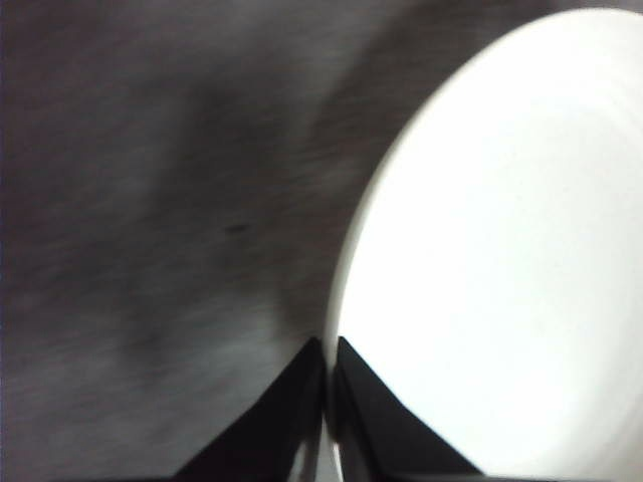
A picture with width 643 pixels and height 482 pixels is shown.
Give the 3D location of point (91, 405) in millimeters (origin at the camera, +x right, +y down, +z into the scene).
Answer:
(-62, 43, 120)

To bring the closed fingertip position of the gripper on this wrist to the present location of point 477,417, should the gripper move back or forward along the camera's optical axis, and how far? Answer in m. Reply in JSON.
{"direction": "forward", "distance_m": 0.024}

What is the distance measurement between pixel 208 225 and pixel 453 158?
7.1cm

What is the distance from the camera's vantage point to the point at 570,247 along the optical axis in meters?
0.16

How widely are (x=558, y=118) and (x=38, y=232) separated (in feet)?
0.48

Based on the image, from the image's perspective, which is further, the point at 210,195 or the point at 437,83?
the point at 437,83

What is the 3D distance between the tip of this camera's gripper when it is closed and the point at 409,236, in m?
0.04

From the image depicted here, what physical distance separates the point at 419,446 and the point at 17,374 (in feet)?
0.31

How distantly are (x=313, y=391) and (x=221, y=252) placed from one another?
5.1cm

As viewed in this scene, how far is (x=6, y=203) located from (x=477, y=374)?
13.6cm

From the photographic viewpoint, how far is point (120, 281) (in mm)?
116

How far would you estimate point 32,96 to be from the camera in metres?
0.10

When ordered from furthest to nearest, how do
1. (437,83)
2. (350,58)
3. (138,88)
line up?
(437,83) > (350,58) > (138,88)

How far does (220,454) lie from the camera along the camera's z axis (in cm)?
7.2

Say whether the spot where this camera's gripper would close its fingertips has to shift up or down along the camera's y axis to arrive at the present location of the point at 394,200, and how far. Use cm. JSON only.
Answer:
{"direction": "up", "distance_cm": 4.1}

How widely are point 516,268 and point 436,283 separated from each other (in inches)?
1.26

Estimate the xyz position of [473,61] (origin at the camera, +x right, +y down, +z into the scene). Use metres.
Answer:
(0.037, -0.047, 0.119)

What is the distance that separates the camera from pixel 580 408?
0.17 metres

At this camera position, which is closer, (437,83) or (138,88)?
(138,88)

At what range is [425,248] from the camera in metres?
0.13

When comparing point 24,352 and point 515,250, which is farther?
point 515,250

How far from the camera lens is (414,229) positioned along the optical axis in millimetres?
128

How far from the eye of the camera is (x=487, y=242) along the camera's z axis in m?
0.14

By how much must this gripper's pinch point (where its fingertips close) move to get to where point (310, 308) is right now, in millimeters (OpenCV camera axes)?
(-7, -7, 29)

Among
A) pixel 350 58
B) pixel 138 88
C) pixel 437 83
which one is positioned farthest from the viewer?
pixel 437 83

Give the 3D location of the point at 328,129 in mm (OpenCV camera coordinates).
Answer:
(0, -34, 138)

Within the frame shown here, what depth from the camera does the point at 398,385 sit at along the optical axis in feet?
0.42
